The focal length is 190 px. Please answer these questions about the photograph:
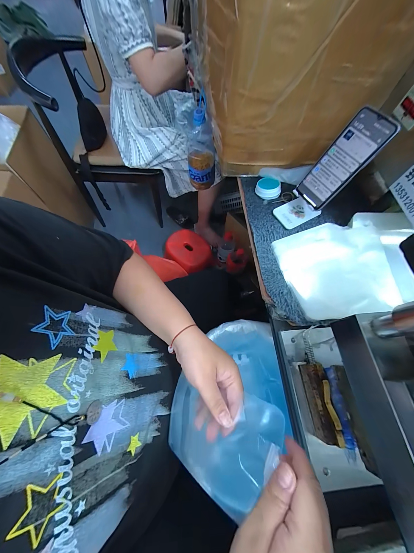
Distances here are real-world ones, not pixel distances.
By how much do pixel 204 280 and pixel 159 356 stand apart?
1.024 ft

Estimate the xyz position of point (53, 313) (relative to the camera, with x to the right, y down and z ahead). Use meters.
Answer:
(-0.180, 0.043, 0.224)

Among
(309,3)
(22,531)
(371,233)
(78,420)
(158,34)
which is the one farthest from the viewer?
(158,34)

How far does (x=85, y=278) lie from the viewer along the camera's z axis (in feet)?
0.904

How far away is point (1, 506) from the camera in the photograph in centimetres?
15.8

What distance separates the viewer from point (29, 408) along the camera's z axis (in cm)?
18.9

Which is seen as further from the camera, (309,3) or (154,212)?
(154,212)

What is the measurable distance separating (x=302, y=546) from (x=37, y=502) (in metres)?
0.228

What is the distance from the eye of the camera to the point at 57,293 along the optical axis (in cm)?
23.1

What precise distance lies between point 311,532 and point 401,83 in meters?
0.619

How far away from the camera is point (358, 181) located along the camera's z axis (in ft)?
1.613

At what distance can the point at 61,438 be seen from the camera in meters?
0.201

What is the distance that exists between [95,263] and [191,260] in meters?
0.753

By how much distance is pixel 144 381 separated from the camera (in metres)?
0.318

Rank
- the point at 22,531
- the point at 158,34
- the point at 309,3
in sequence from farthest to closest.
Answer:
the point at 158,34 → the point at 309,3 → the point at 22,531

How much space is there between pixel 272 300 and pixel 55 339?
1.122 feet

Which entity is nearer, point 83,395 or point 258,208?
point 83,395

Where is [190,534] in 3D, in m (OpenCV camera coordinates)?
(-0.028, 0.424, 0.316)

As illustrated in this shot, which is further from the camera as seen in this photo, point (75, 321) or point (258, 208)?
point (258, 208)

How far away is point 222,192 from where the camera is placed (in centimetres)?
107.4

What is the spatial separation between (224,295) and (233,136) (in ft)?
1.437

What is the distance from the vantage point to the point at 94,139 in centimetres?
97.1

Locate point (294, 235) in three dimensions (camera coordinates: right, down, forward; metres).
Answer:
(0.192, -0.090, 0.420)
